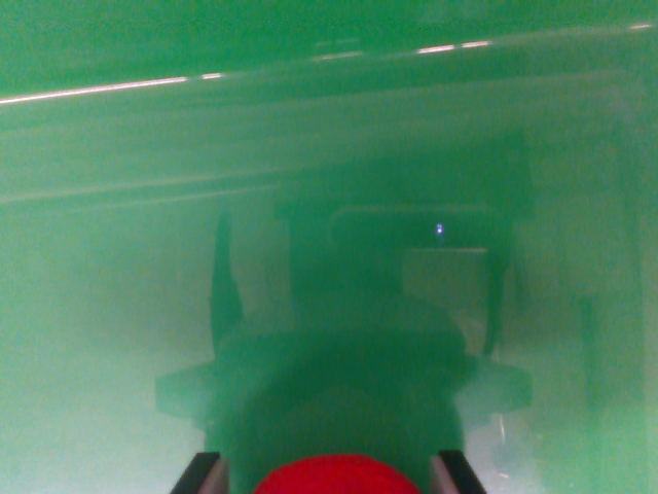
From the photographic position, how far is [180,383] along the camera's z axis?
0.190 meters

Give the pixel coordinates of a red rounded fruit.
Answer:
(336, 473)

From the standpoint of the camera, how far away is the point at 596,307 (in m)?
0.185

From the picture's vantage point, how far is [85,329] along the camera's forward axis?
189 millimetres

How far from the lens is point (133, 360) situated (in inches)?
7.47

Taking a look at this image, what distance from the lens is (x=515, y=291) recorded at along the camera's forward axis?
0.185m

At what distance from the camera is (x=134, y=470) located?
0.193 m
